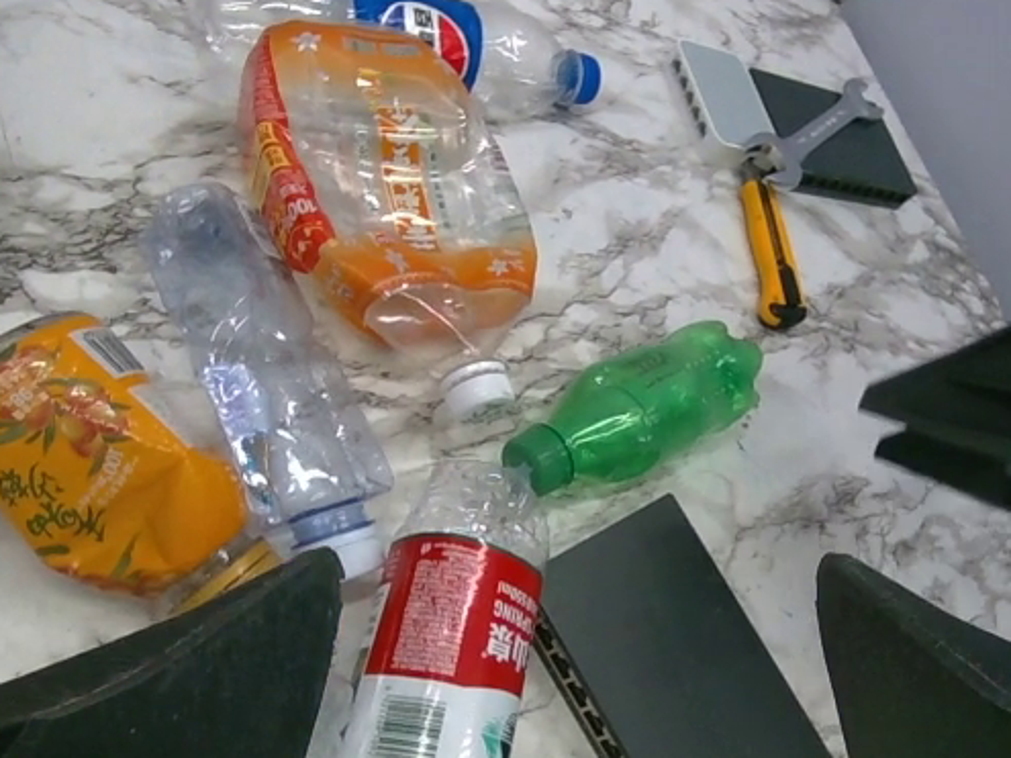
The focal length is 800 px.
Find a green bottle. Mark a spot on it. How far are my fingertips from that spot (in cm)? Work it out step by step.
Where the fingertips would meet: at (577, 571), depth ≈ 14.9 cm
Green bottle: at (640, 407), depth ≈ 38.6 cm
Forward = object depth − fingertip depth = 38.6 − 14.9 = 23.7 cm
Right of the fingertips ≈ 2.0 cm
Down from the fingertips ≈ -4.9 cm
Straight-line distance = √(forward² + right² + down²) = √(23.7² + 2.0² + (-4.9)²) = 24.3 cm
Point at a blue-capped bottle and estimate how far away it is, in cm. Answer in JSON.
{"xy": [509, 60], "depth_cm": 46.1}
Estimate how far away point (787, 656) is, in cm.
43.9
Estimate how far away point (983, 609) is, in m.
0.55
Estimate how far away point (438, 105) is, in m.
0.38
